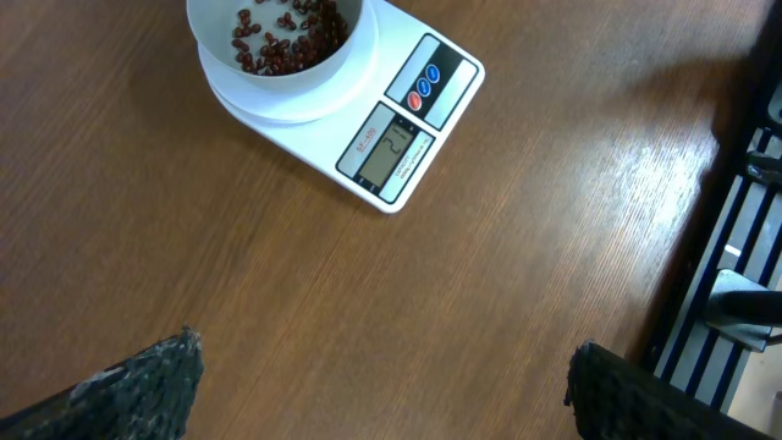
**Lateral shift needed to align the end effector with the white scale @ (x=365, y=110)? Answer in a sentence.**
Seen from the wrist camera, the white scale @ (x=365, y=110) is offset from the fingertips by 21 mm left.

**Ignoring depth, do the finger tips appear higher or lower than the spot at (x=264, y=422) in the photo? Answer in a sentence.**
In the photo, the finger tips appear higher than the spot at (x=264, y=422).

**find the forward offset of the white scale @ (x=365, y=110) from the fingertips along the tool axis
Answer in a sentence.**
Only counting the approach direction, the white scale @ (x=365, y=110) is forward of the fingertip plane by 258 mm.

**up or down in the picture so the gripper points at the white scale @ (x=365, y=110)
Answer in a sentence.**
For the fingers to point right at the white scale @ (x=365, y=110), the wrist-cam view says move up.

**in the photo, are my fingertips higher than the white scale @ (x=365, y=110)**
No.

